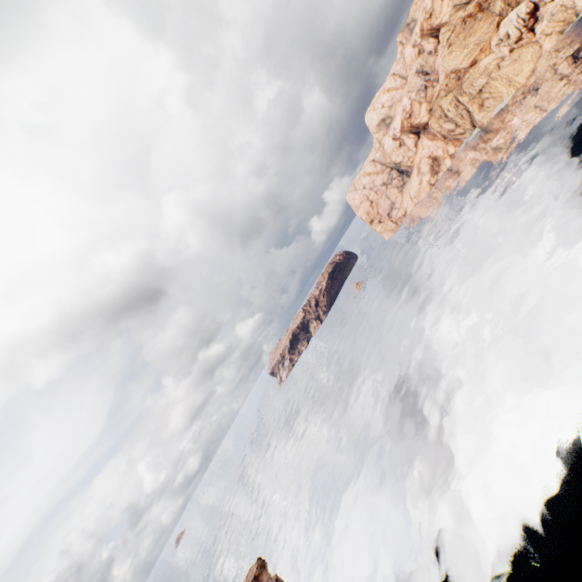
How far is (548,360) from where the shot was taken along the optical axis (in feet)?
104

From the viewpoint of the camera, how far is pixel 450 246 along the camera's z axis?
70.2 metres

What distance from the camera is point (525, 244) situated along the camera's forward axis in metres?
45.3

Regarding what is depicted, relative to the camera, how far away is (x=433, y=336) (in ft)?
182

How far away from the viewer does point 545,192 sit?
48.0 meters

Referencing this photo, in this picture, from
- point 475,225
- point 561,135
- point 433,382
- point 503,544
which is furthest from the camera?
point 475,225

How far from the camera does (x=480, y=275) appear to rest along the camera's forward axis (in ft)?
171

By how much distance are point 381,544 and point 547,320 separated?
3501cm

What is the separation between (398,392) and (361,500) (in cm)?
1898

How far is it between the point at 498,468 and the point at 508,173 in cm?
6040

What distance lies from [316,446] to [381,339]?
33.1 meters

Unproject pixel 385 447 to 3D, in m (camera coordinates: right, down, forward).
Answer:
(15.96, 26.24, 49.77)

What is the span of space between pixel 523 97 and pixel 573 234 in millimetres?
65663

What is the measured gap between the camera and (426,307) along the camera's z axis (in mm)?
64136

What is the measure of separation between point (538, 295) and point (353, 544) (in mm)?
43500

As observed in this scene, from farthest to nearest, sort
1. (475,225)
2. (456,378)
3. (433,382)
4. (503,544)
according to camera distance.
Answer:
1. (475,225)
2. (433,382)
3. (456,378)
4. (503,544)

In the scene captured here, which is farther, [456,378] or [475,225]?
[475,225]

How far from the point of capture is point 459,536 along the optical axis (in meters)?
30.0

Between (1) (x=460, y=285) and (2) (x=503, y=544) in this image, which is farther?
(1) (x=460, y=285)

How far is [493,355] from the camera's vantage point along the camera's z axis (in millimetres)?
38967

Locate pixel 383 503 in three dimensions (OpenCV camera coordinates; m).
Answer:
(13.44, 30.55, 42.72)

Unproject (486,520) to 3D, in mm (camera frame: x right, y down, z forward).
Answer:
(18727, 21837, 28340)

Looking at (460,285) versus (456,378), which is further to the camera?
(460,285)
